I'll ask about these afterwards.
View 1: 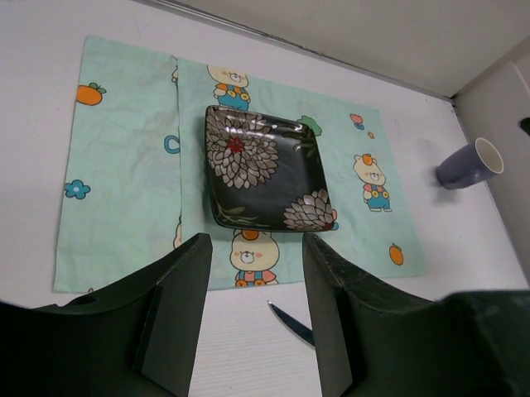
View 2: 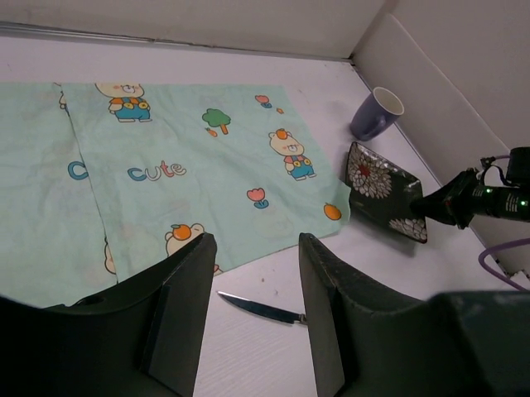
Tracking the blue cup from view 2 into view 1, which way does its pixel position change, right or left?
right
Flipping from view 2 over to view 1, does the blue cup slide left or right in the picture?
right
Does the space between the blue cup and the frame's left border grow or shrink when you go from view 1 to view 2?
shrink
